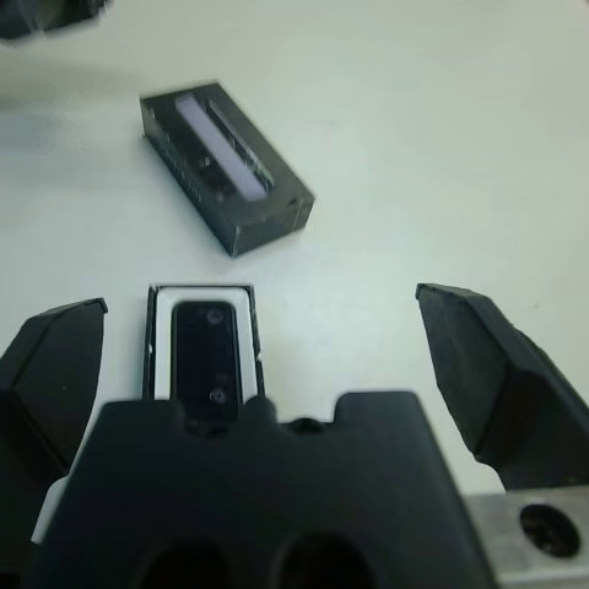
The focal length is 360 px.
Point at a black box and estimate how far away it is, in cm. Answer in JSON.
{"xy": [250, 199], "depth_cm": 20.4}
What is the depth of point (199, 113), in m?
0.229
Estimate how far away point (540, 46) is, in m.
0.458
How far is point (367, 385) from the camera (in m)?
0.195
